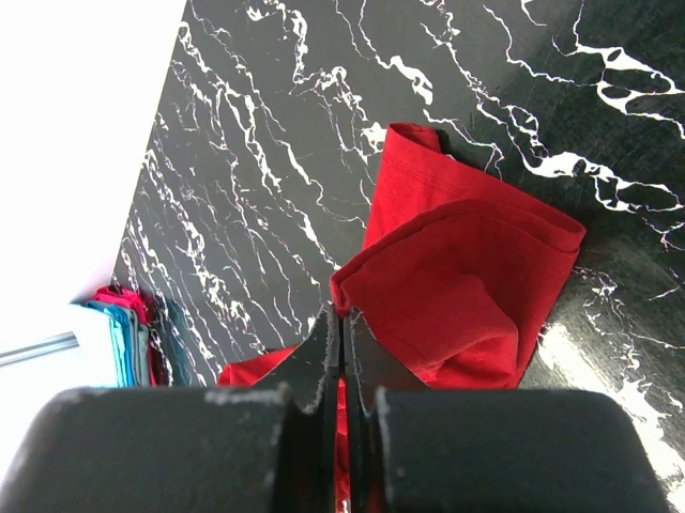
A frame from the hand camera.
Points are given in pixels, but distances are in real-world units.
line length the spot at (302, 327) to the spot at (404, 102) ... 256 mm
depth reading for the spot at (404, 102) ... 326 mm
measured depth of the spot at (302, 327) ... 461 mm
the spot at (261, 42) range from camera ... 431 mm
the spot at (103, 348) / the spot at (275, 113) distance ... 604 mm
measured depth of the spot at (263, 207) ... 474 mm
